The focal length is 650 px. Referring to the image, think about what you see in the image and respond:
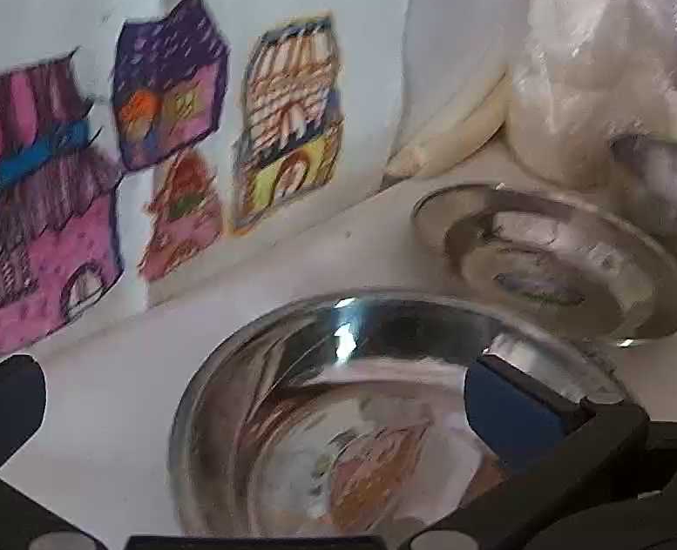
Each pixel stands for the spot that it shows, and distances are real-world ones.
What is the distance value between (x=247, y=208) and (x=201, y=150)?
0.05 metres

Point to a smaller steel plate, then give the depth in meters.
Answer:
(551, 265), 0.360 meters

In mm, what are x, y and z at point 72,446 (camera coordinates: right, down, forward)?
(-92, 63, 212)

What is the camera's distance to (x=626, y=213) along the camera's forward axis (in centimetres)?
37.4

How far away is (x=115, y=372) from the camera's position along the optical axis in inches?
9.69

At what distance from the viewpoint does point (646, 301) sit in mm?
326

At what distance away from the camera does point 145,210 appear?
0.848 ft

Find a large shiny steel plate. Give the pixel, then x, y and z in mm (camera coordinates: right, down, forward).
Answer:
(379, 405), at (16, 49, 242)

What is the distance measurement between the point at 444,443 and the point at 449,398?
2.1 centimetres

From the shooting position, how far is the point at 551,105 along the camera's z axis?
0.42 m

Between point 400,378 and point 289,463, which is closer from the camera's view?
point 289,463

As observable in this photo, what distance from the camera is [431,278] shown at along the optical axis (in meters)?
0.33

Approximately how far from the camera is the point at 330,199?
364 mm

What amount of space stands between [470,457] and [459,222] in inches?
6.46

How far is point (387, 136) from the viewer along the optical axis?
390 mm

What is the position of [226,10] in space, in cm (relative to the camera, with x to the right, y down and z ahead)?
(-4.4, -10.8, 24.8)

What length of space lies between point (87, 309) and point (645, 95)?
0.39 m

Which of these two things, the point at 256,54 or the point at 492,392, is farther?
the point at 256,54

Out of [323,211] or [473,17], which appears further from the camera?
[473,17]
